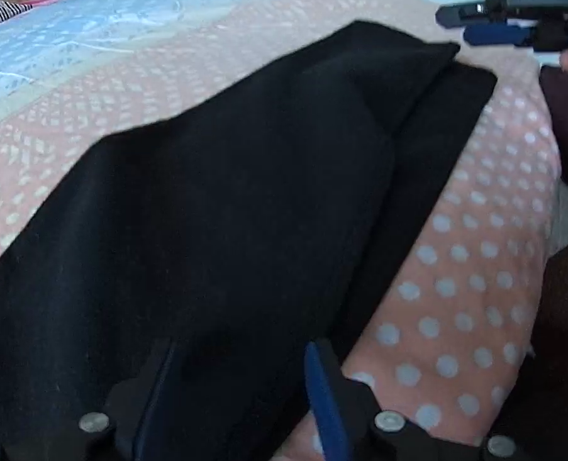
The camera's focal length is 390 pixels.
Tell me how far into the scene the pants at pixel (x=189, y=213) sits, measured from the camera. around 177 millimeters
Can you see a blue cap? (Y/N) N
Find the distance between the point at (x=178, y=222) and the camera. around 173 millimeters
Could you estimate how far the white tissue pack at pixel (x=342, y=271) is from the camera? not found
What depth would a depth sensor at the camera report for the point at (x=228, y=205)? around 182 millimeters
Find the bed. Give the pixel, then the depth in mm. (x=453, y=301), 164 millimeters
